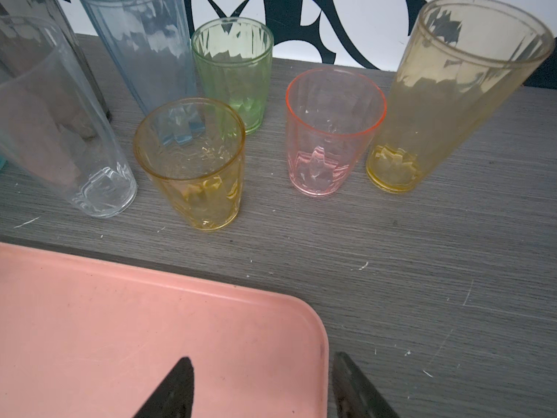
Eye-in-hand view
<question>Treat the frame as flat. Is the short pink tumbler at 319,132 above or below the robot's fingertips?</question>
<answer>Above</answer>
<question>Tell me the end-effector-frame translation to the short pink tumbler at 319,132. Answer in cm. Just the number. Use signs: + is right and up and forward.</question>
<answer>4.5, 6.0, 13.8</answer>
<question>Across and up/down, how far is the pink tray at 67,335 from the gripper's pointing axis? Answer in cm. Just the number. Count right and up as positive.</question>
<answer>-16.1, -8.2</answer>
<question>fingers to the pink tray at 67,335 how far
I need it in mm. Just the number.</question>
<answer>199</answer>
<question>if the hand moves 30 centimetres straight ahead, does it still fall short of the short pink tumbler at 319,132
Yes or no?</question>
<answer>No</answer>
